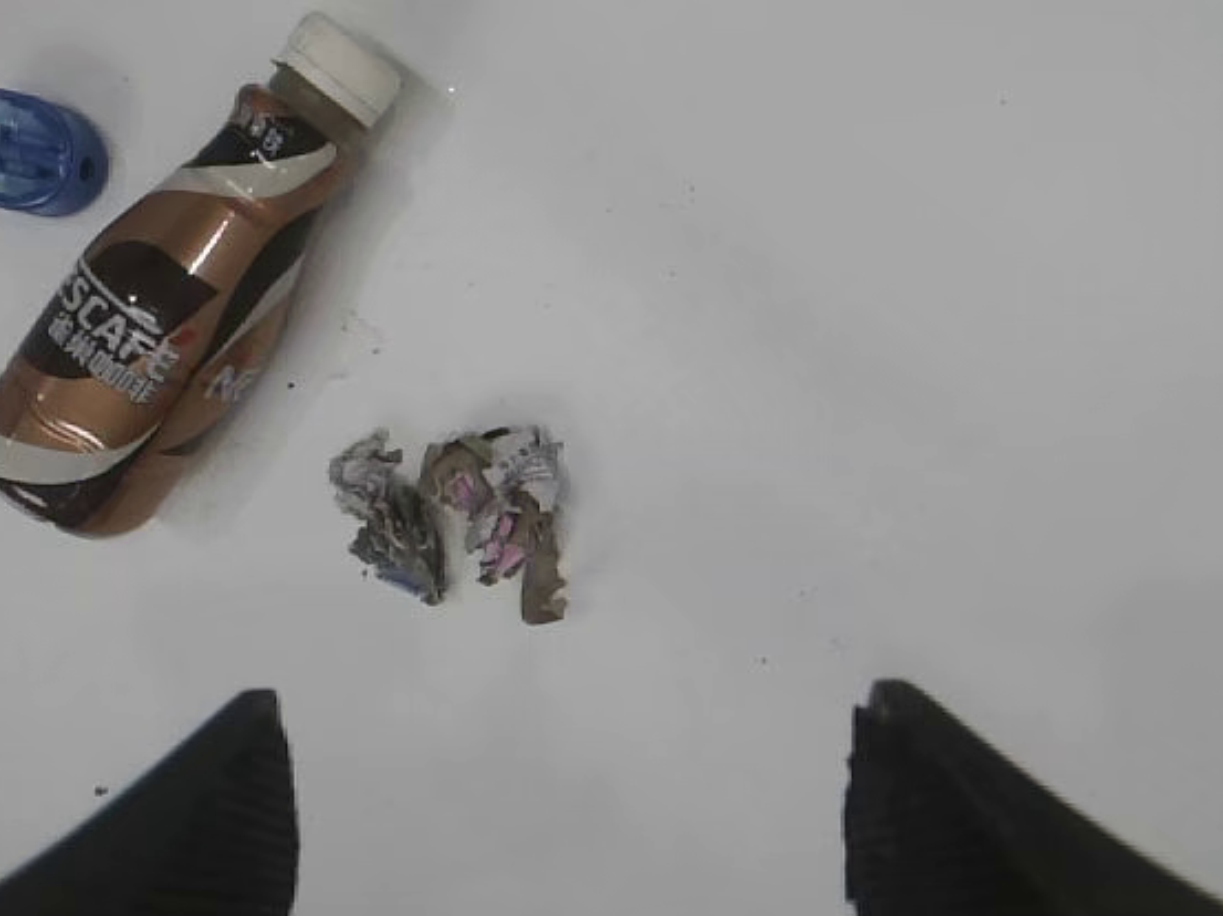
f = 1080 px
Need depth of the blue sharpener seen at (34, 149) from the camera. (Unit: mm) 343 mm.
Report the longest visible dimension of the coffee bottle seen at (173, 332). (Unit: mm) 165 mm.
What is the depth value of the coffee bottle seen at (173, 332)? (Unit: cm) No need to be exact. 30 cm.
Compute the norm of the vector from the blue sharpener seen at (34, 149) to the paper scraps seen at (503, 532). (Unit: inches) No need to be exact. 8 in.
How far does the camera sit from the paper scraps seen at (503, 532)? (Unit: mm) 327 mm.
